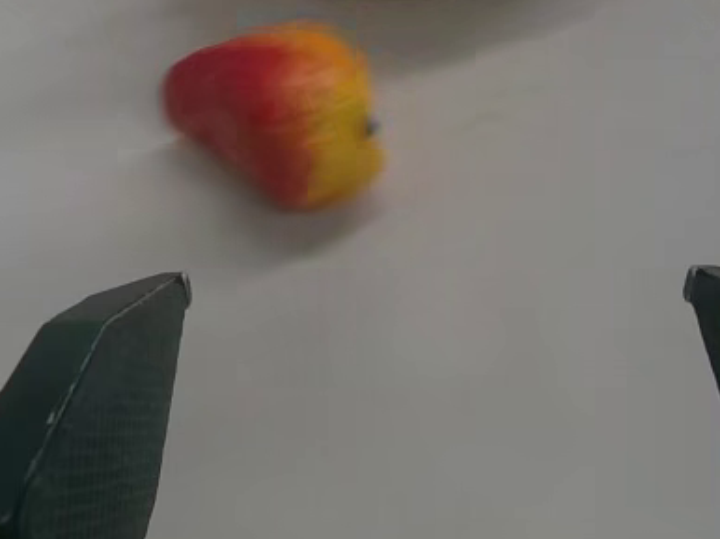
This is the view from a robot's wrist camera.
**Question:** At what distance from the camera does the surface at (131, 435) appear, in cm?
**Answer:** Roughly 7.7 cm from the viewpoint.

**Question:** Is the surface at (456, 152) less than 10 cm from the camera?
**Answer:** Nope

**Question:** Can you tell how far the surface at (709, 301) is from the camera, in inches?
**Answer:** Depth: 3.9 in.

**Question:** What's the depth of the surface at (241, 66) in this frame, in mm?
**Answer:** It's roughly 207 mm from the lens.

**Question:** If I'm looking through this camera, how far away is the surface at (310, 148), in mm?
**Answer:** 203 mm.

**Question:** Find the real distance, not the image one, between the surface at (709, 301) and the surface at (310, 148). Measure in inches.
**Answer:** Estimated: 5.0 in.

